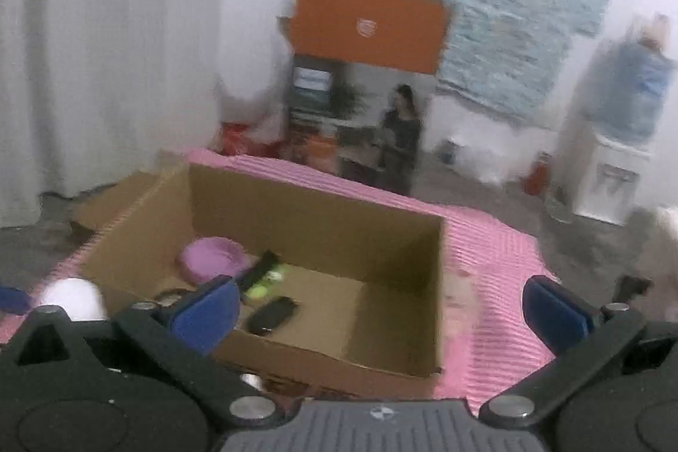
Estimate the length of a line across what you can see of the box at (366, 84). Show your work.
True size ≈ 40.9 cm
Edge pixels: (292, 70), (430, 97)
Size in the image = √((430 − 292)² + (97 − 70)²) = 141 px
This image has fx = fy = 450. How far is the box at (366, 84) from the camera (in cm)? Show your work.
Depth = focal length × true size ÷ size in the image = 450 × 40.9 ÷ 141 = 130.5 cm
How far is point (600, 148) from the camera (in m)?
1.578
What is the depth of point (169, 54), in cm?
147.4
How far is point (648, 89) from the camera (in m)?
1.447
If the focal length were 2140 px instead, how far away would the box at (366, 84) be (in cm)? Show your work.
Depth = focal length × true size ÷ size in the image = 2140 × 40.9 ÷ 141 = 620.8 cm
